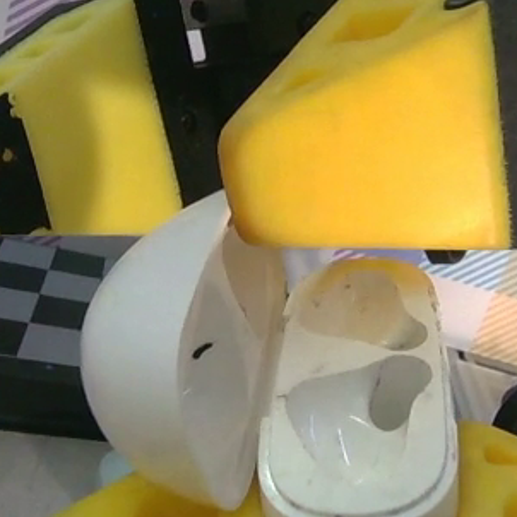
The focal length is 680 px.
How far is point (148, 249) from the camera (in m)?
0.071
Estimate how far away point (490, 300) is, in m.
0.716
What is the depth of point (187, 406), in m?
0.060
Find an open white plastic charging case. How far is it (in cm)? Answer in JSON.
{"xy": [355, 500], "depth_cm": 6.1}
